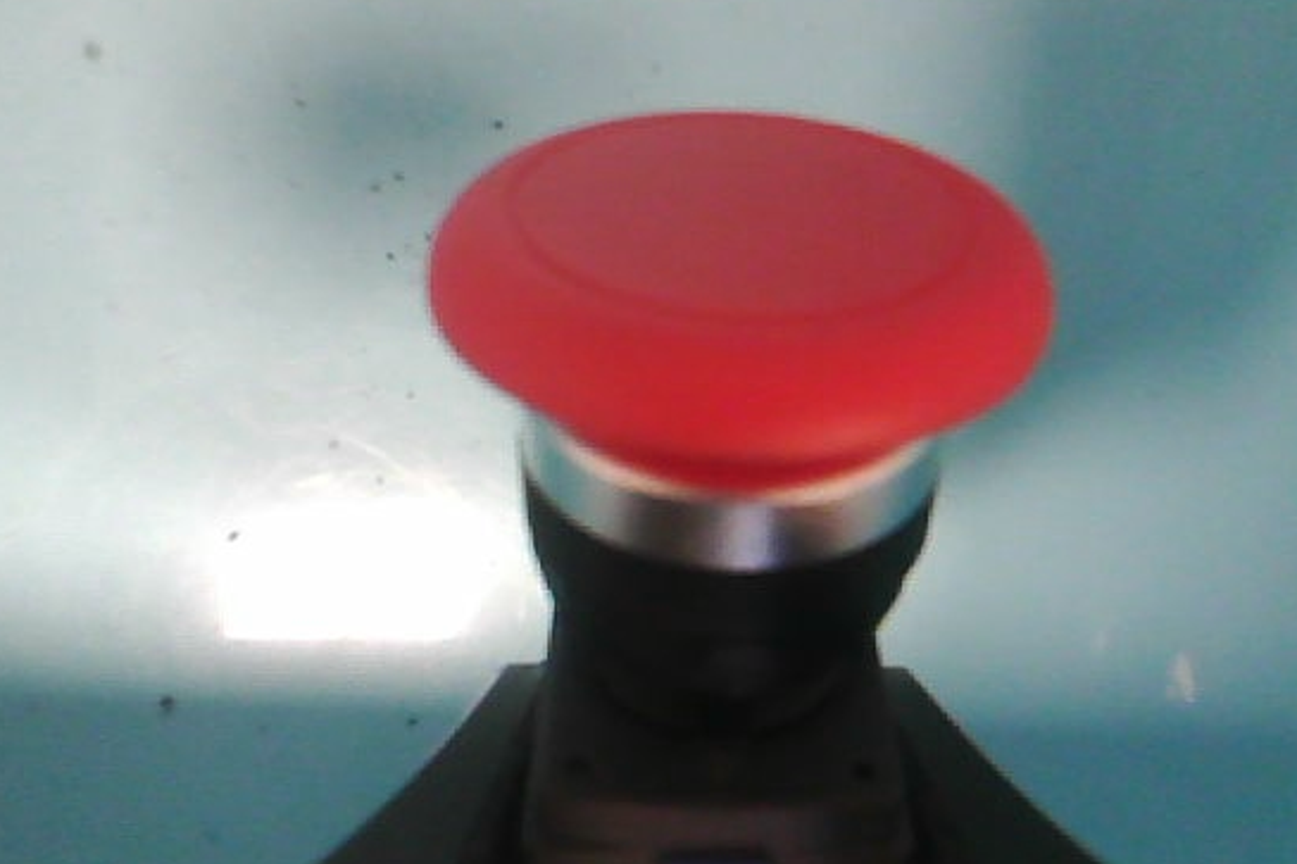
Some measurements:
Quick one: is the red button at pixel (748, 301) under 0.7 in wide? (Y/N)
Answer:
N
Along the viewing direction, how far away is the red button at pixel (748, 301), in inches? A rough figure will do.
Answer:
Maybe 3 in.
